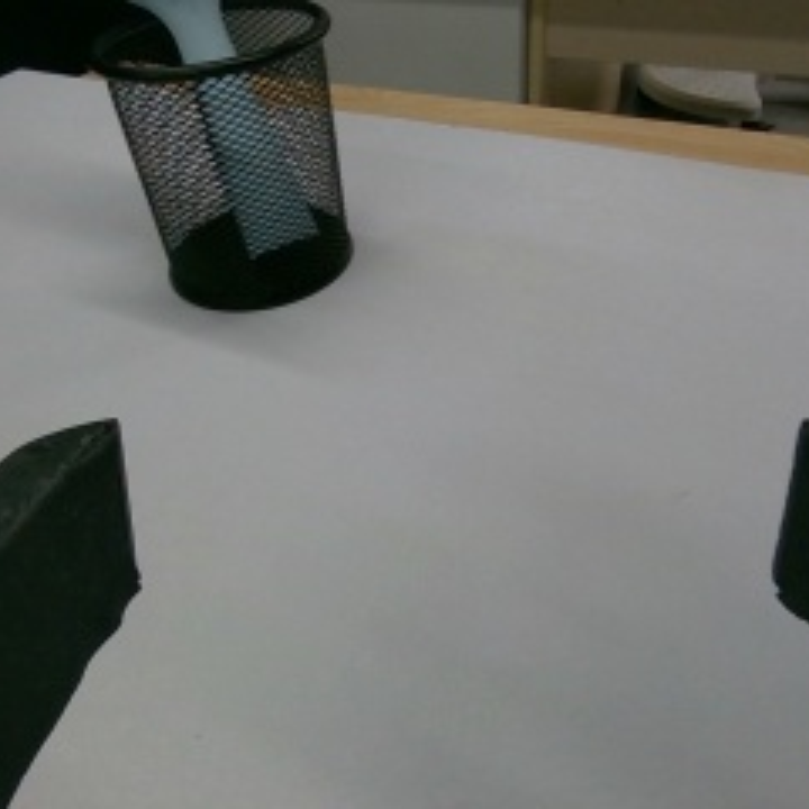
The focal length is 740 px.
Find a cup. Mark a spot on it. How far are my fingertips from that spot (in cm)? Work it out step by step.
Where the fingertips would meet: at (444, 446), depth ≈ 11.2 cm
Cup: at (237, 153), depth ≈ 26.0 cm
Ahead = object depth - fingertip depth = 26.0 - 11.2 = 14.8 cm
Right of the fingertips ≈ -6.2 cm
Down from the fingertips ≈ -9.5 cm
Straight-line distance = √(ahead² + right² + down²) = √(14.8² + (-6.2)² + (-9.5)²) = 18.6 cm
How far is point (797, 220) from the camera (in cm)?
31.4
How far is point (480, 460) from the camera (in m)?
0.23
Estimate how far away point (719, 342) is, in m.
0.26
